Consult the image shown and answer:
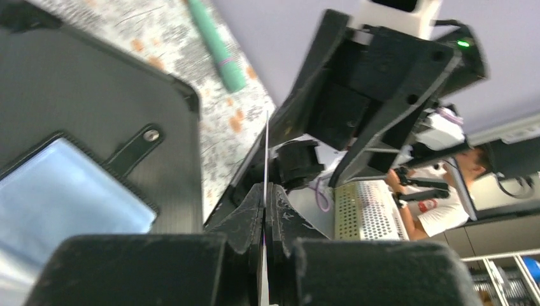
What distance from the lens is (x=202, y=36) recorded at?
0.608 meters

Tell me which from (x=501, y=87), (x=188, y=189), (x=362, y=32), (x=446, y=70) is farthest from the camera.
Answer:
(x=501, y=87)

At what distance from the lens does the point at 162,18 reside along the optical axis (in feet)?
1.703

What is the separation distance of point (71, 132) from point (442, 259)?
260 mm

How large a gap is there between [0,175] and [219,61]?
0.496 m

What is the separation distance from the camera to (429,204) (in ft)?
4.605

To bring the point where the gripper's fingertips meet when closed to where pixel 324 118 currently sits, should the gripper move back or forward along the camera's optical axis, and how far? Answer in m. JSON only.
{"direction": "forward", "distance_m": 0.085}

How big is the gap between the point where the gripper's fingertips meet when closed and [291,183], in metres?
0.370

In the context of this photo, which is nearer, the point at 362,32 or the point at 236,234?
the point at 236,234

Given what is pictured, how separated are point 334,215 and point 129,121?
77.2 centimetres

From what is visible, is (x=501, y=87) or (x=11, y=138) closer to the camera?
(x=11, y=138)

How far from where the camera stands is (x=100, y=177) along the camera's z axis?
0.698ft

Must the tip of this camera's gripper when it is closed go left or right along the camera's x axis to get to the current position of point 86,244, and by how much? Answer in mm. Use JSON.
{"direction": "left", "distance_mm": 20}

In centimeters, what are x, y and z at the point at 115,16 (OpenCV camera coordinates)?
(-24.5, -21.8, 42.5)

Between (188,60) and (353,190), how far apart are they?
2.227 feet

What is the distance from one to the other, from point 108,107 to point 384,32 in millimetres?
244

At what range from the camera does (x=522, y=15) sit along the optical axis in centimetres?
55.0

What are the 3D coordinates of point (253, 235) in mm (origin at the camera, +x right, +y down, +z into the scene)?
(-5, 23, 78)

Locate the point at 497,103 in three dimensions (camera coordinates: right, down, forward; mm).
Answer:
(559, -129, 669)

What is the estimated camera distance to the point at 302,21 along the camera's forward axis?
0.701m

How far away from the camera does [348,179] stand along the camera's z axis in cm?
17.1

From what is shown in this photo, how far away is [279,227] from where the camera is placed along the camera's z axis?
0.276 ft

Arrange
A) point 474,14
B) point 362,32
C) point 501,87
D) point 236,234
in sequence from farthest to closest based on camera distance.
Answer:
point 501,87 > point 474,14 > point 362,32 > point 236,234

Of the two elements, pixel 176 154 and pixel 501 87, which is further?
pixel 501 87

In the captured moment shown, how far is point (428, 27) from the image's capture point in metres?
0.208

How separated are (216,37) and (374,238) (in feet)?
2.156

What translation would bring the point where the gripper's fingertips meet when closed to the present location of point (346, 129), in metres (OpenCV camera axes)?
(0.064, -0.040, 0.077)
